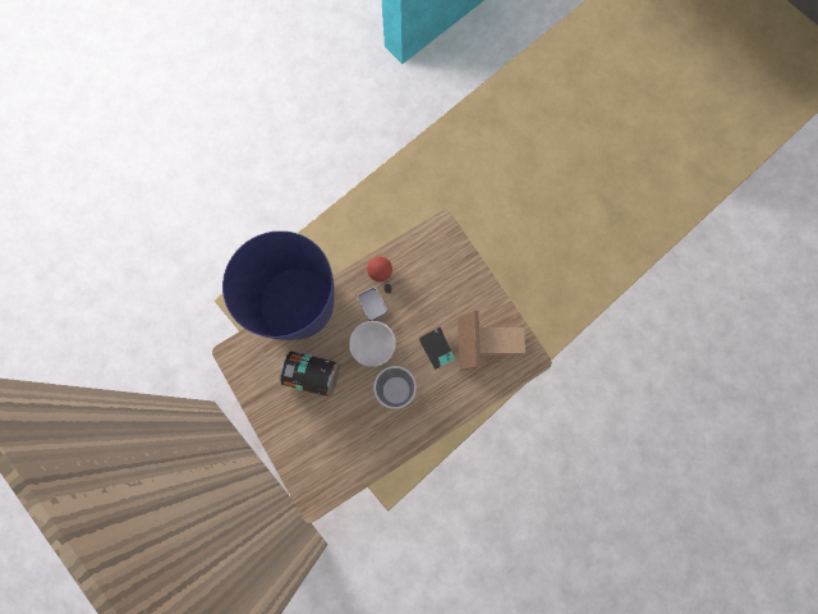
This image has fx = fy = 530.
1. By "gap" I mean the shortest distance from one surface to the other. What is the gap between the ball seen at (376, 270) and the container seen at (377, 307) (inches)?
0.5 in
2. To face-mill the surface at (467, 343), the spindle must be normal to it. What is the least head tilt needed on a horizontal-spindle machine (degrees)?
22°
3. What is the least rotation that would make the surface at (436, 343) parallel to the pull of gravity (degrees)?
57°
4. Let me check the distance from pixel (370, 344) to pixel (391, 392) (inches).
4.5 in
